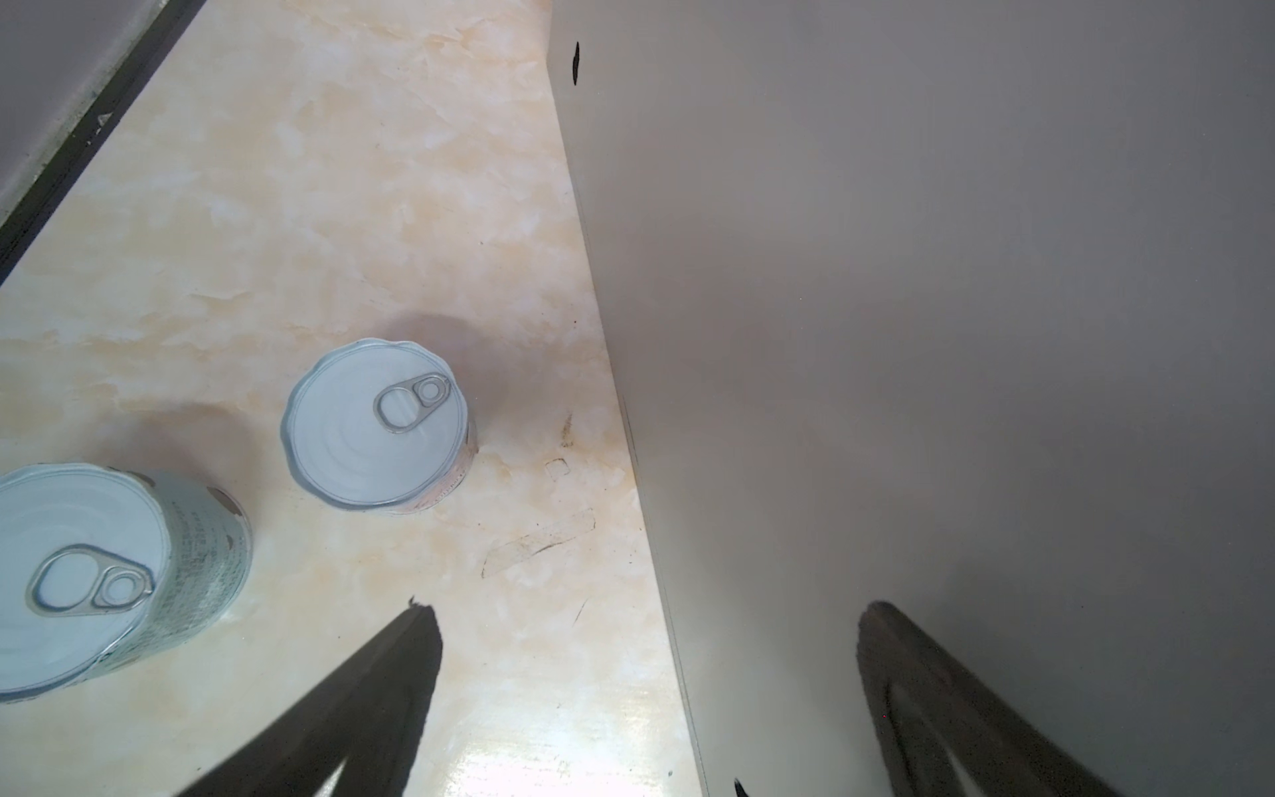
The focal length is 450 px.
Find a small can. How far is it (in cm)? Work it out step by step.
Pixel: (378, 436)
Edge pixels: (345, 346), (406, 513)
Span in pixels = sqrt((406 - 345)^2 + (513 - 346)^2) = 178 px
Real span ≈ 7.6 cm
Distance from the camera = focal length * real span / span in pixels = 450 * 7.6 / 178 = 19.2 cm
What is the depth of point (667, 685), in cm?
26.1
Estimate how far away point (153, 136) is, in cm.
25.8
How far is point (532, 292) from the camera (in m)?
0.30
